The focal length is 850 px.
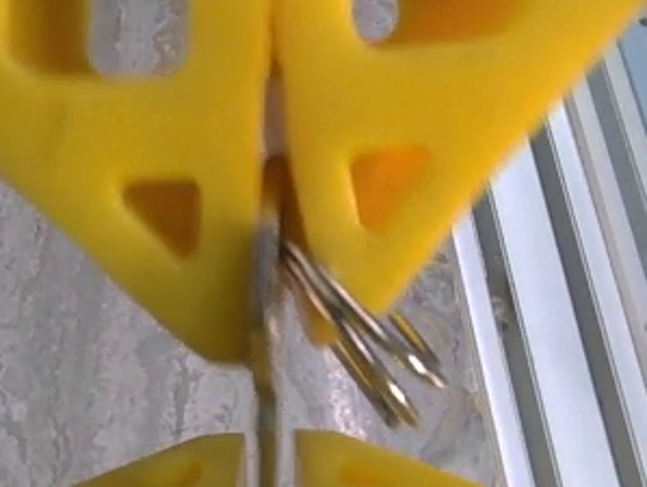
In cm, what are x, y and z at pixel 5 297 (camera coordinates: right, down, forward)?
(-9.0, 1.5, 23.7)

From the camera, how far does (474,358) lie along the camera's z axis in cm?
27.6

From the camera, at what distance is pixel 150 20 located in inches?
10.86

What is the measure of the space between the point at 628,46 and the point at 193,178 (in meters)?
0.319

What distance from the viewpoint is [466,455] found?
0.872 feet

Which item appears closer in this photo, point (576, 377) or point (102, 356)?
point (102, 356)

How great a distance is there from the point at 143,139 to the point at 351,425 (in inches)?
8.53

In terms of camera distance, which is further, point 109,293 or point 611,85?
point 611,85

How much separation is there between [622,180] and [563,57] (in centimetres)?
28.0

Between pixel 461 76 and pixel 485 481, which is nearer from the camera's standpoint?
pixel 461 76

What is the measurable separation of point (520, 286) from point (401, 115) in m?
0.246

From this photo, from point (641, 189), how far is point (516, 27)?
285 millimetres

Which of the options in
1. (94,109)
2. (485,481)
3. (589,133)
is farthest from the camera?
(589,133)

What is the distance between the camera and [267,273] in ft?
0.181

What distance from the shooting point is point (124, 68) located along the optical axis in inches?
10.55

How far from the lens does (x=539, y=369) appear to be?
283 millimetres

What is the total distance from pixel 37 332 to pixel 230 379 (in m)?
0.057

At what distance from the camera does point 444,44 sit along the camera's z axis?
0.166 feet

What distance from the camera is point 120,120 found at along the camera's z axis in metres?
0.048

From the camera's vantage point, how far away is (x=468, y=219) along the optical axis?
0.291 meters

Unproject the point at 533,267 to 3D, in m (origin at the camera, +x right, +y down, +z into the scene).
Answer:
(0.070, 0.007, 0.293)

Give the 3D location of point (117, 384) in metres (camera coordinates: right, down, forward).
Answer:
(-0.058, 0.039, 0.240)

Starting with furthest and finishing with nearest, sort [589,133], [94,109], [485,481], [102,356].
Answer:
[589,133] > [485,481] > [102,356] > [94,109]
